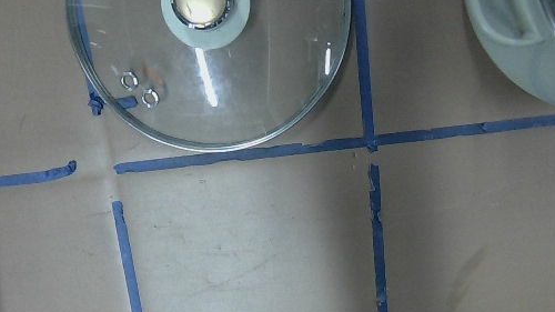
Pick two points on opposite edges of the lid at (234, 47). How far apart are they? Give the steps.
Real size: about 23.4 cm
Opposite edges: (74, 47), (345, 47)
Apparent size = 345 - 74 = 271 px
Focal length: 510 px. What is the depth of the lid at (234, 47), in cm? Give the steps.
Distance from the camera = focal length * real size / apparent size = 510 * 23.4 / 271 = 44.0 cm
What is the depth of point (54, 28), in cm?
44.0
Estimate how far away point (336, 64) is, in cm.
45.2
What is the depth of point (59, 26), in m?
0.440
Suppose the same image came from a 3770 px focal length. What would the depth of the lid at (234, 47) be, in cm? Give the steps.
Distance from the camera = focal length * real size / apparent size = 3770 * 23.4 / 271 = 325.5 cm
